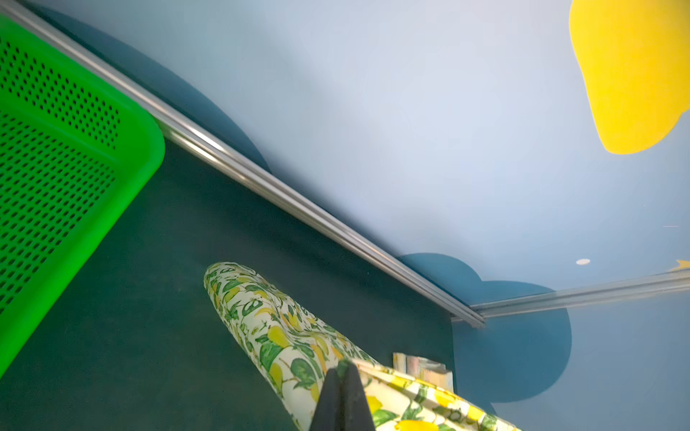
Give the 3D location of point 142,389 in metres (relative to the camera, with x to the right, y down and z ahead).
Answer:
(-0.254, 0.197, 0.306)

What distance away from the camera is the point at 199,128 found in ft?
1.230

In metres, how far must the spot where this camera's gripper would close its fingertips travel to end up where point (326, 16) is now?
0.319

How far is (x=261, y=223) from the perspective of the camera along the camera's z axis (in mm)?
485

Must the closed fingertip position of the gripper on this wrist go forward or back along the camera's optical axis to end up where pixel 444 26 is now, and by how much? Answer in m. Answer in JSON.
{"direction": "forward", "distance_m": 0.164}

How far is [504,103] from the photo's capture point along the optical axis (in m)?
0.310

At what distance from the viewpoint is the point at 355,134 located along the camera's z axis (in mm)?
385

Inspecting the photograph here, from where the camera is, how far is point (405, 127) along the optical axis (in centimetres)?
36.0

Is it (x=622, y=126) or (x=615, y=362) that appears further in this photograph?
(x=615, y=362)

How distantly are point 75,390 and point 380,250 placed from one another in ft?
1.674

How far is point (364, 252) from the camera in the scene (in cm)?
55.9

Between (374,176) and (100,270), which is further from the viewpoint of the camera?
(374,176)

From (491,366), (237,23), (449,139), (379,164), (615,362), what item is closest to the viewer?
(237,23)

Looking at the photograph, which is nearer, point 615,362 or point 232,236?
point 232,236

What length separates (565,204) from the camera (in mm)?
421

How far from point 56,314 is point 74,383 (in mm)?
77

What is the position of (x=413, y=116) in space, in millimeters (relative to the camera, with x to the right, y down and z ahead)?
(103, -144, 346)

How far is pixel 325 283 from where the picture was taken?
53.8 cm

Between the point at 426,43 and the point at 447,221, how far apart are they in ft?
1.074

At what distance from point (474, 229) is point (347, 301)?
0.316 m

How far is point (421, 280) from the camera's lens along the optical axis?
2.136 ft

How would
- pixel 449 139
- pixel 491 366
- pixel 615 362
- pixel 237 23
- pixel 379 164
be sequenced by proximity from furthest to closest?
pixel 491 366, pixel 615 362, pixel 379 164, pixel 449 139, pixel 237 23

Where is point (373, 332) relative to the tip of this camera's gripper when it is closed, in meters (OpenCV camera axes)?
(0.075, 0.195, 0.487)

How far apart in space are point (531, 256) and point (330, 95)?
55.3 cm

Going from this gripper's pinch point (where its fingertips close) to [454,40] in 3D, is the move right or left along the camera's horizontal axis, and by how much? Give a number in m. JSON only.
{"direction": "right", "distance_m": 0.124}

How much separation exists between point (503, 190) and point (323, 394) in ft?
1.512

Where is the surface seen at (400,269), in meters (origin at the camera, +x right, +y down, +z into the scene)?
(0.148, 0.108, 0.611)
